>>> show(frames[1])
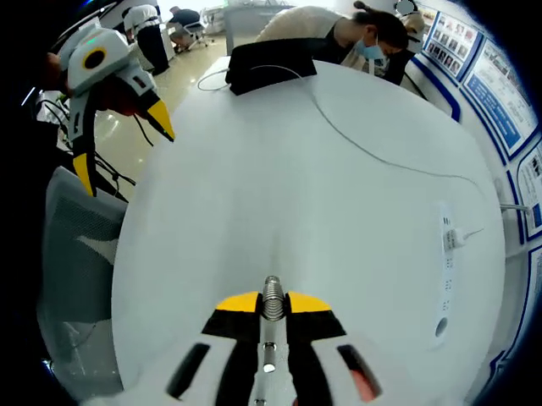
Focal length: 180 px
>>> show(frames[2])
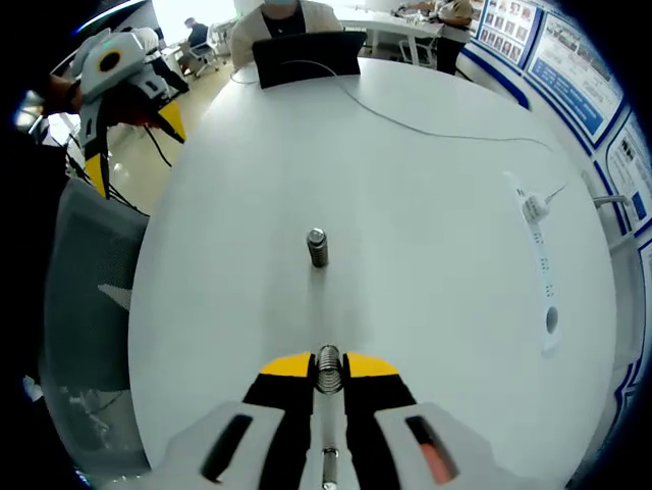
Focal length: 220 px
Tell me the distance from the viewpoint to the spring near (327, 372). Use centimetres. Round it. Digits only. 10
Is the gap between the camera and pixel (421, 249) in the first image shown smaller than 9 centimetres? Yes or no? no
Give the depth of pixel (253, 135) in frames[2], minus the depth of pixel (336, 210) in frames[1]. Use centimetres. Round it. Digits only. 5
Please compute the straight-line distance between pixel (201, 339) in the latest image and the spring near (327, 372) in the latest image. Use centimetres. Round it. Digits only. 16
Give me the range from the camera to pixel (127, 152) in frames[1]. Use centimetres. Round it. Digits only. 117
